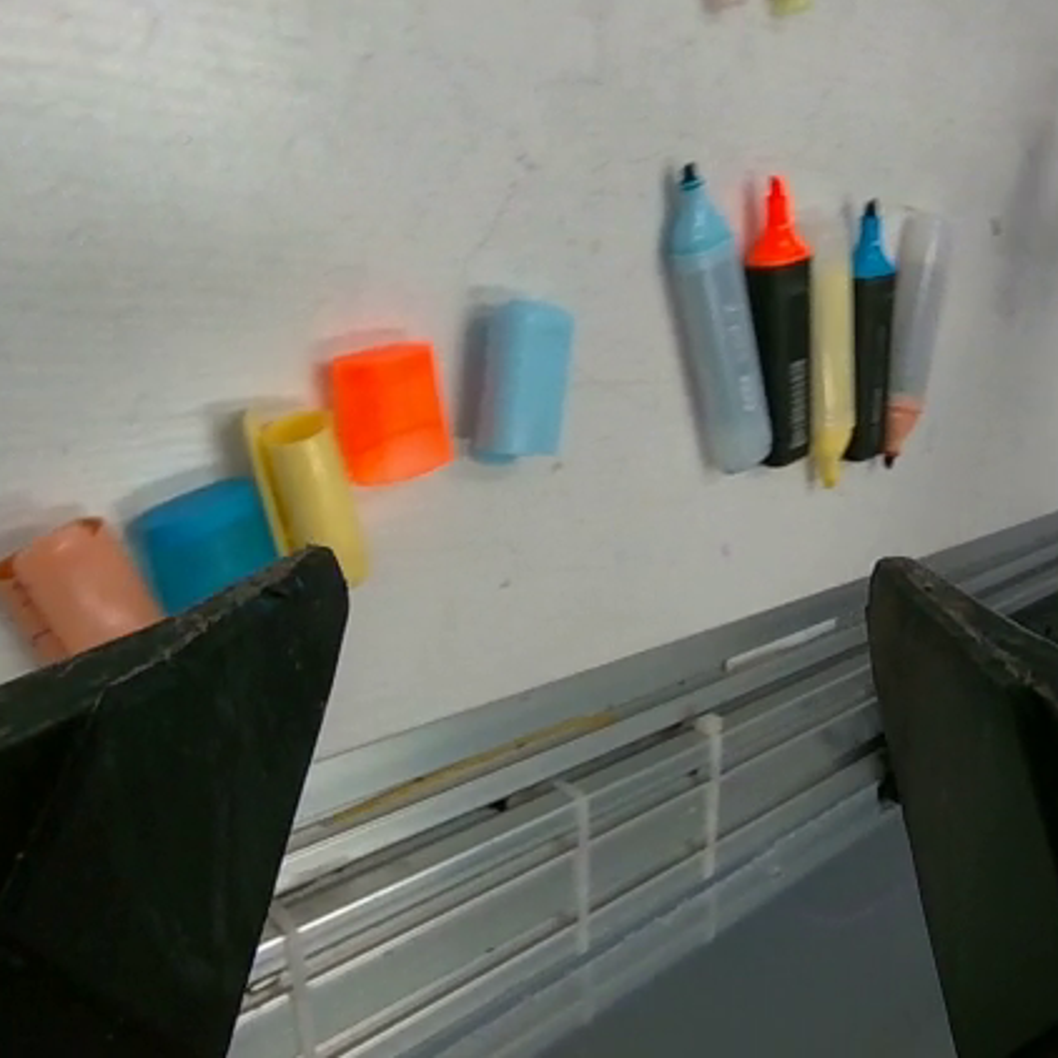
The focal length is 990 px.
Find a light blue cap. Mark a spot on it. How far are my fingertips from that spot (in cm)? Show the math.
Where the fingertips would meet: at (600, 576), depth ≈ 14.9 cm
Light blue cap: at (520, 377), depth ≈ 25.8 cm
Forward = object depth − fingertip depth = 25.8 − 14.9 = 10.9 cm
Right of the fingertips ≈ -2.5 cm
Down from the fingertips ≈ -4.0 cm
Total distance = √(forward² + right² + down²) = √(10.9² + (-2.5)² + (-4.0)²) = 11.9 cm
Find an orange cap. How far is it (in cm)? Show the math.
Position in the image: (387, 409)
Opposite edges: (371, 343), (405, 479)
Size in pixels = √((405 − 371)² + (479 − 343)²) = 140 px
Actual size ≈ 3.4 cm
Depth = focal length × actual size ÷ size in pixels = 990 × 3.4 ÷ 140 = 24.0 cm
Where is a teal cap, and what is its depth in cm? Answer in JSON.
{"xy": [204, 537], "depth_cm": 21.0}
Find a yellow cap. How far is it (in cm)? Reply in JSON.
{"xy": [309, 487], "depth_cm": 21.7}
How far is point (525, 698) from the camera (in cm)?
30.9
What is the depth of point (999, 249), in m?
0.458
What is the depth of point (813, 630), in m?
0.416
